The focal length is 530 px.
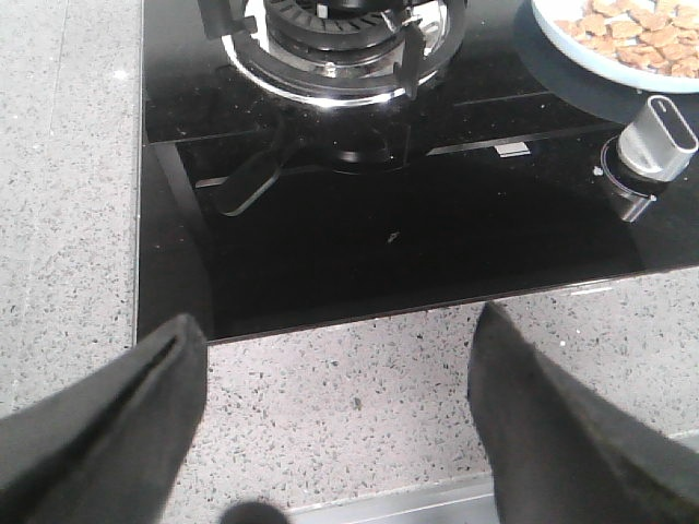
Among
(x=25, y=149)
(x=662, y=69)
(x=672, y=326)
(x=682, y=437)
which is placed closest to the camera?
(x=682, y=437)

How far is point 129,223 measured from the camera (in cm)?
32.3

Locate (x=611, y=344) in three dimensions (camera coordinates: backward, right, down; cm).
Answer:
(-28.5, 13.8, 5.6)

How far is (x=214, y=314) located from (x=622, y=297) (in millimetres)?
224

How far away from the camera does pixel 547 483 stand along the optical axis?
84 millimetres

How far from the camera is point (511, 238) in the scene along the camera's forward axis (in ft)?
1.037

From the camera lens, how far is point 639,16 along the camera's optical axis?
413mm

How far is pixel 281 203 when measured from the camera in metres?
0.328

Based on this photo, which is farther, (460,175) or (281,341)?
(460,175)

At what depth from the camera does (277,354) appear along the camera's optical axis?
0.279 meters

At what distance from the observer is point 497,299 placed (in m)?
0.299

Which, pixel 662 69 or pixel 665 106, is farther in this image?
pixel 662 69

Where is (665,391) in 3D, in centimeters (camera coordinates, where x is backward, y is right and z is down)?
(-27.3, 15.9, 7.8)

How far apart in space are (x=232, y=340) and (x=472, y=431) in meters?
0.130

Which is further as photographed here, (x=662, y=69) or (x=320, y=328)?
(x=662, y=69)

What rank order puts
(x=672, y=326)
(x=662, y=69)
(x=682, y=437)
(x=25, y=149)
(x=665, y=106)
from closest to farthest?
1. (x=682, y=437)
2. (x=672, y=326)
3. (x=665, y=106)
4. (x=25, y=149)
5. (x=662, y=69)

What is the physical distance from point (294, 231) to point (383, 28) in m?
0.155

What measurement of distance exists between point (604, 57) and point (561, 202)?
0.445 feet

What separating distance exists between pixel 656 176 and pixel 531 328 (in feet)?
0.411

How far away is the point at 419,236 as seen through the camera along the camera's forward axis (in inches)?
12.46

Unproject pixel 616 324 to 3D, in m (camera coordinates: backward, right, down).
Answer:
(-0.291, 0.143, 0.047)

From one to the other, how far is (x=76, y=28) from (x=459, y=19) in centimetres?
29.2

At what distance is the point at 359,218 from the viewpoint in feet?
1.058
